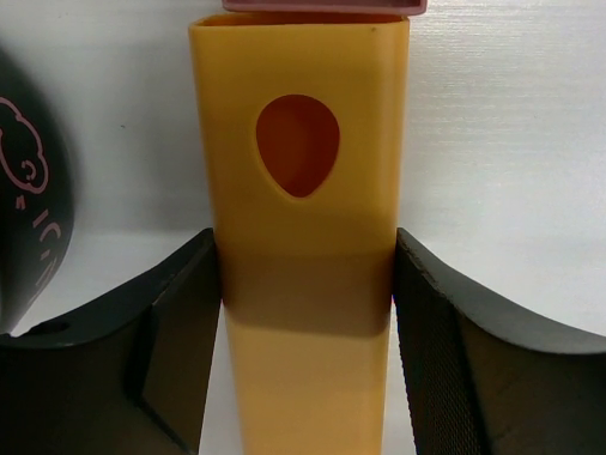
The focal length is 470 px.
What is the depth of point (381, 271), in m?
0.125
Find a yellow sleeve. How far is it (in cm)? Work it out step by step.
Pixel: (301, 132)
Edges: (216, 240), (394, 240)
Apparent size = 394 - 216 = 178 px
True size ≈ 4.7 cm
Distance from the camera = focal length * true size / apparent size = 470 * 4.7 / 178 = 12.4 cm
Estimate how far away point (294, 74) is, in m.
0.105
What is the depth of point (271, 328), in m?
0.133
